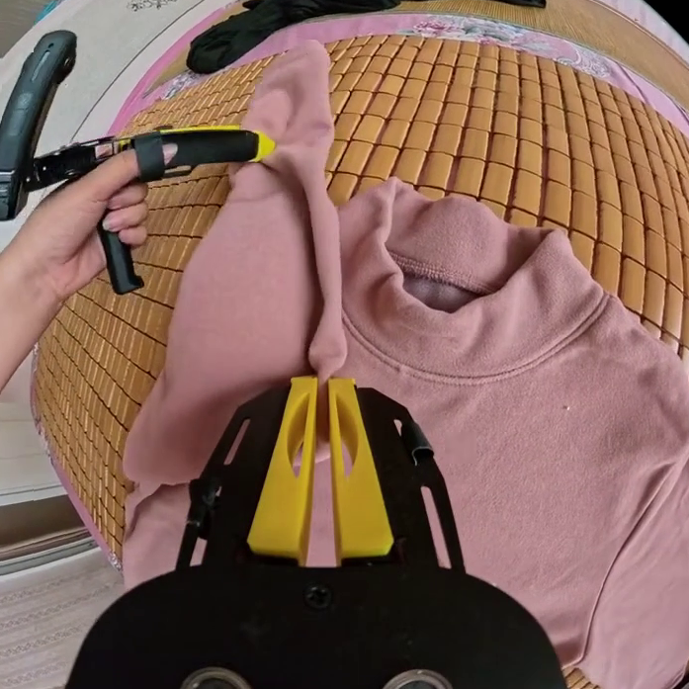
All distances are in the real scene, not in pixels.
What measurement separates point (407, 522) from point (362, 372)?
0.376ft

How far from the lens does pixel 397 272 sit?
6.13 inches

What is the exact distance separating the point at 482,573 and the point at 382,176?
0.295 metres

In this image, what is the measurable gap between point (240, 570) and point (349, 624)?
2.4cm

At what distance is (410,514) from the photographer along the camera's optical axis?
6.1cm

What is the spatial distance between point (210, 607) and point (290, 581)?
1.7 centimetres

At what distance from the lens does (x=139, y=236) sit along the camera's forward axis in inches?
6.70

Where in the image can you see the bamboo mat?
[534, 112]

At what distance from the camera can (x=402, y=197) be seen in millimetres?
168

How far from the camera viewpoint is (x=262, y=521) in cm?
5.7

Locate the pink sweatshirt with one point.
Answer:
(484, 408)

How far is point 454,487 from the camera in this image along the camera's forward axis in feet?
0.490

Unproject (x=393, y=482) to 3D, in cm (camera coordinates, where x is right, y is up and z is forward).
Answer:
(1.4, -3.8, 7.0)

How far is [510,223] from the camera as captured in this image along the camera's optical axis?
16.6 centimetres

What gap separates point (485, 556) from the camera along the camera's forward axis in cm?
13.5

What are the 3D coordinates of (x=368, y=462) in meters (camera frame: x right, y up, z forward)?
(0.007, -0.034, 0.076)
